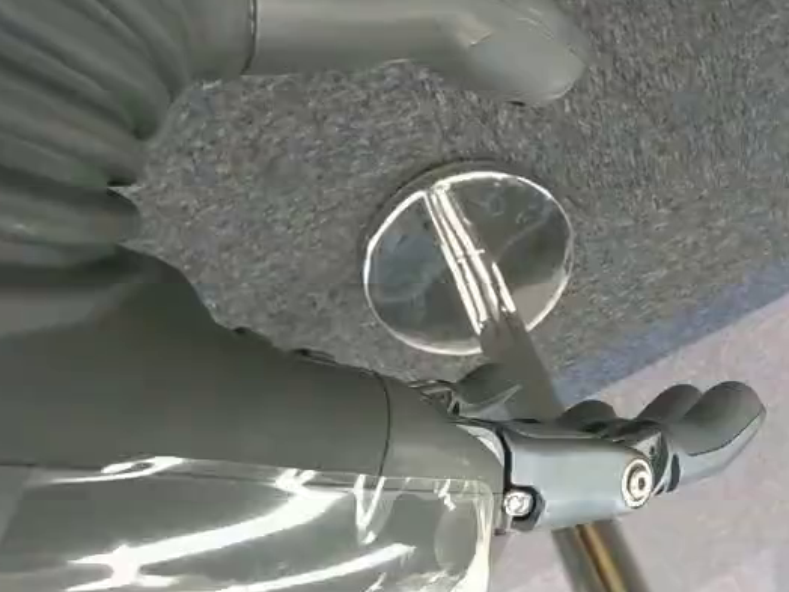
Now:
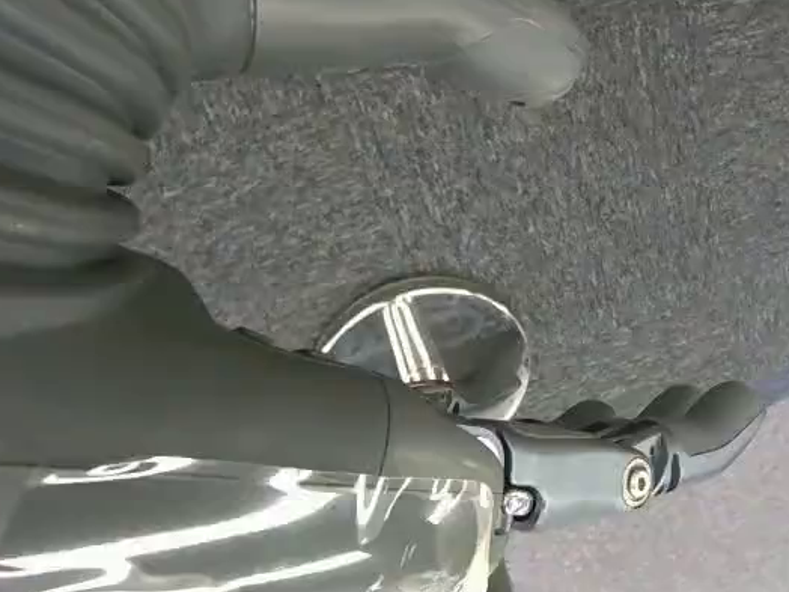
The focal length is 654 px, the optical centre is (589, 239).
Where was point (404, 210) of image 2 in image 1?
[440, 93]
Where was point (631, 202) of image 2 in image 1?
[667, 77]
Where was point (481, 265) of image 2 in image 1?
[519, 149]
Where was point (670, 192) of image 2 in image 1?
[706, 65]
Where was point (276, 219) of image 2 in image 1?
[314, 108]
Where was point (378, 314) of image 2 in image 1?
[421, 201]
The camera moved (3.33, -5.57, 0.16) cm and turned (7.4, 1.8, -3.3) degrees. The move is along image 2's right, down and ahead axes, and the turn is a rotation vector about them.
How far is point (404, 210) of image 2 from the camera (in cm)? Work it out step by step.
Match in image 1: (440, 93)
Lens distortion: small
With the camera's turn undone = (440, 93) rotated by (-7.4, -1.8, 3.3) degrees = (428, 170)
Disparity in y = 170 − 210 = -40 px
Pixels from centre = 170 − 239 = -69 px
Depth = (focal length × move down − pixels from centre × move ahead) / disparity = (654 × (-5.57) − (-69) × 0.16) / (-40) = (-3642.78 − (-11.04)) / (-40) = -3631.74 / (-40) = 90.8 cm
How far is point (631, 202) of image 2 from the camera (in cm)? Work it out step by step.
Match in image 1: (667, 77)
Lens distortion: small
With the camera's turn undone = (667, 77) rotated by (-7.4, -1.8, 3.3) degrees = (651, 169)
Disparity in y = 169 − 202 = -33 px
Pixels from centre = 169 − 239 = -70 px
Depth = (focal length × move down − pixels from centre × move ahead) / disparity = (654 × (-5.57) − (-70) × 0.16) / (-33) = (-3642.78 − (-11.2)) / (-33) = -3631.58 / (-33) = 110.0 cm
